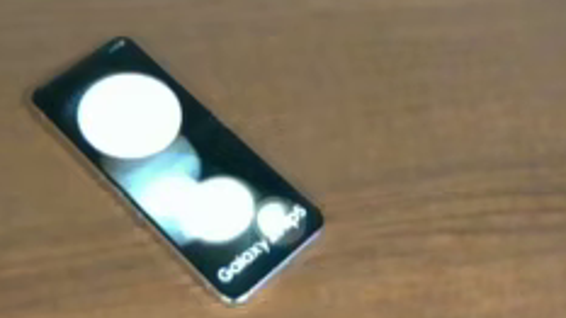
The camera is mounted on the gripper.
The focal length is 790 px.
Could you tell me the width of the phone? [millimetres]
I'd estimate 66 millimeters.
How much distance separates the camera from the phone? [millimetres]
Roughly 406 millimeters from the viewpoint.
